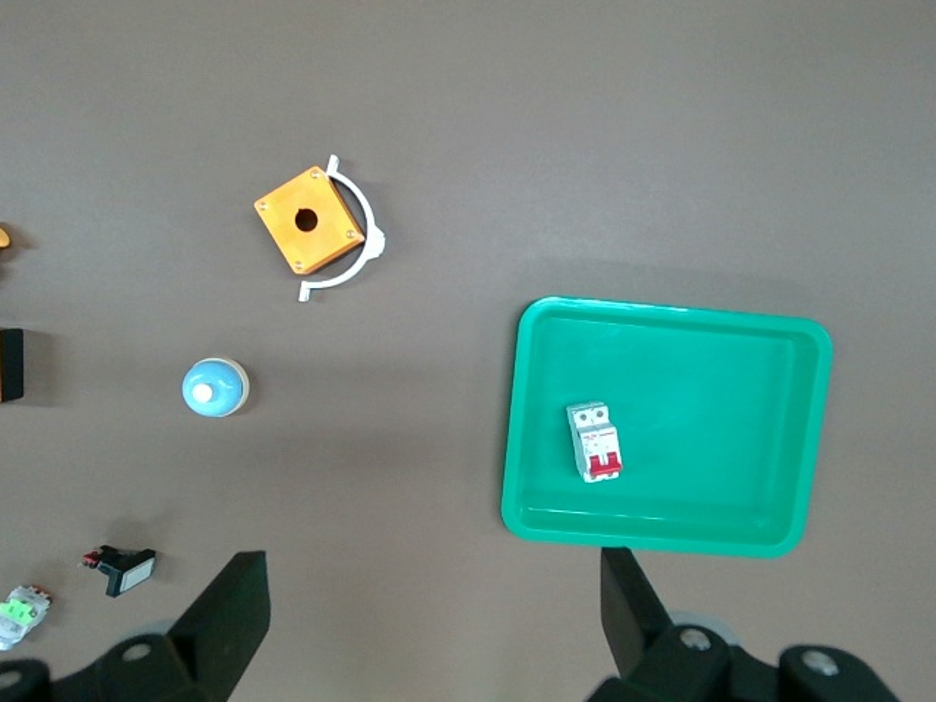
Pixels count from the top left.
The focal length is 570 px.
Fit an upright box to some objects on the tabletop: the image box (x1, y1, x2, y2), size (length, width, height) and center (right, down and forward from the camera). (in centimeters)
1. blue round button: [181, 358, 250, 417], [5.8, 5.7, 4.0], [-26.1, 3.7, 59.3] cm

